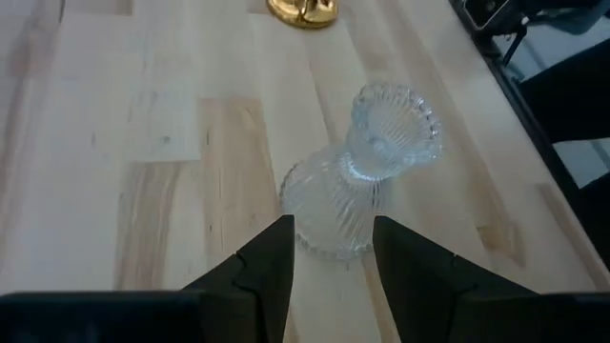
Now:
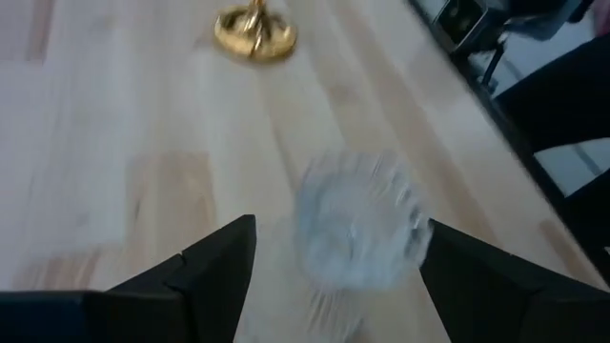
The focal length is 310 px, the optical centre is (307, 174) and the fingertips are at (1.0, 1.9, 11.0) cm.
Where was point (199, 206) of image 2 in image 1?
[255, 142]
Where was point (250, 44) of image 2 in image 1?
[298, 9]
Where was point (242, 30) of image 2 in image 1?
out of view
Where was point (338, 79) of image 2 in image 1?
[372, 47]
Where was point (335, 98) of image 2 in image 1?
[368, 64]
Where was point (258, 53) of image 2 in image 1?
[304, 18]
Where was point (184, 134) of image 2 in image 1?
[241, 82]
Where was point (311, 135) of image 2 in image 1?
[346, 93]
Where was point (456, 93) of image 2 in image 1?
[477, 71]
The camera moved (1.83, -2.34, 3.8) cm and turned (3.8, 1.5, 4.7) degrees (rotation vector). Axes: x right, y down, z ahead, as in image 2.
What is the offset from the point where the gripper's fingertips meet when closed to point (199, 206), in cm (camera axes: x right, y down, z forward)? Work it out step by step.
In image 1: (255, 142)
Lens distortion: small
Corrected for the turn = (255, 142) rotated by (-3.8, -1.5, -4.7) degrees = (245, 167)
Disparity in x = 245 - 199 = 46 px
Pixels from centre = 245 - 307 = -62 px
Depth = (focal length * move right - pixels from centre * move ahead) / disparity = (310 * 1.83 - (-62) * 3.8) / 46 = (567.3 - (-235.6)) / 46 = 802.9 / 46 = 17.5 cm
Right of the camera = (x - centre x) * depth / focal length = (199 - 307) * 17.5 / 310 = -6.1 cm
Down from the camera = (y - centre y) * depth / focal length = (206 - 174) * 17.5 / 310 = 1.8 cm
Offset = (right, down, depth) - fingertips = (-6.1, 1.8, 17.5) - (1.0, 1.9, 11.0) = (-7.1, -0.1, 6.5) cm
Would closing now pinch that exact spot? no
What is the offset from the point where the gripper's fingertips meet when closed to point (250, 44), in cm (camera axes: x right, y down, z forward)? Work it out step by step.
In image 1: (298, 9)
Lens distortion: small
Corrected for the turn = (298, 9) rotated by (-3.8, -1.5, -4.7) degrees = (278, 36)
Disparity in x = 278 - 250 = 28 px
Pixels from centre = 278 - 307 = -29 px
Depth = (focal length * move right - pixels from centre * move ahead) / disparity = (310 * 1.83 - (-29) * 3.8) / 28 = (567.3 - (-110.2)) / 28 = 677.5 / 28 = 24.2 cm
Right of the camera = (x - centre x) * depth / focal length = (250 - 307) * 24.2 / 310 = -4.4 cm
Down from the camera = (y - centre y) * depth / focal length = (44 - 174) * 24.2 / 310 = -10.1 cm
Offset = (right, down, depth) - fingertips = (-4.4, -10.1, 24.2) - (1.0, 1.9, 11.0) = (-5.4, -12.0, 13.2) cm
Would closing now pinch that exact spot? no
